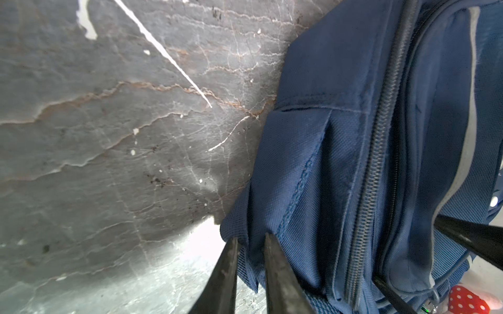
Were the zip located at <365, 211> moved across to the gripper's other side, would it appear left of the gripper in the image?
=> yes
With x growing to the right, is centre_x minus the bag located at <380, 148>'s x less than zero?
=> yes
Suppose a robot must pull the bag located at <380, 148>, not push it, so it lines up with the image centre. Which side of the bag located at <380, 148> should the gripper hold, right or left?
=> left
